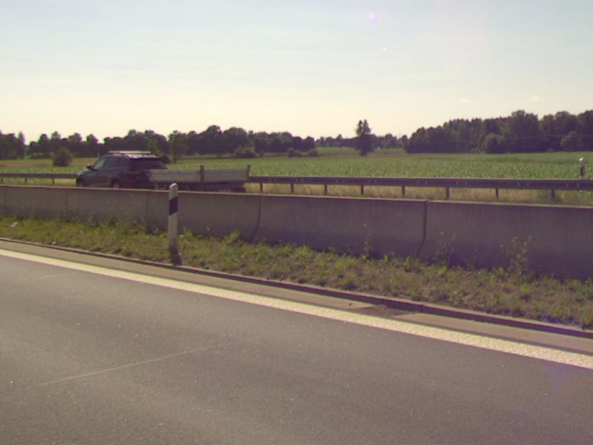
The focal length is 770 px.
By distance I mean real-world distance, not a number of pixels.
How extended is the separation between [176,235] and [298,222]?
301 centimetres

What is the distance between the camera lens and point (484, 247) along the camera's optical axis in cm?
897

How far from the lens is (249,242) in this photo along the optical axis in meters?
12.3

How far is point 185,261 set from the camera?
11.9 m

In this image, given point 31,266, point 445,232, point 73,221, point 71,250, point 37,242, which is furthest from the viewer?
point 73,221

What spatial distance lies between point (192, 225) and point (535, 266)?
7067 millimetres

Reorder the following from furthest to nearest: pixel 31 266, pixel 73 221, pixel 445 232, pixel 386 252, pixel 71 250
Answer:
1. pixel 73 221
2. pixel 71 250
3. pixel 31 266
4. pixel 386 252
5. pixel 445 232

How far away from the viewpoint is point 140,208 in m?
15.2

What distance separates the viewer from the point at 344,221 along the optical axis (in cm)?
1085

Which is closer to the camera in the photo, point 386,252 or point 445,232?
point 445,232

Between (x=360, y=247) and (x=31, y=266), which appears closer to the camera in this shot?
(x=360, y=247)

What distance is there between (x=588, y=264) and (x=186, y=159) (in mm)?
20133

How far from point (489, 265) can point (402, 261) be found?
52.3 inches

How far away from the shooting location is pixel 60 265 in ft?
40.4

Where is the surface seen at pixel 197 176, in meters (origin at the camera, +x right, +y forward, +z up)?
(-2.99, 24.56, 1.42)

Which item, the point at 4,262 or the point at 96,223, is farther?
the point at 96,223

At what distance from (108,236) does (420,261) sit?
22.2ft

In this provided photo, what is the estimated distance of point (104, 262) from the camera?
504 inches

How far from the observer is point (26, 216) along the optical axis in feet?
62.4

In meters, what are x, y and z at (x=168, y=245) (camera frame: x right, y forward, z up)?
(-2.06, 13.24, -0.34)

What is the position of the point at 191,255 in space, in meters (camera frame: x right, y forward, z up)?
(-1.53, 12.01, -0.47)

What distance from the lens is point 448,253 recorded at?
9.23 meters

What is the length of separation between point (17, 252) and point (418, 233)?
26.7ft
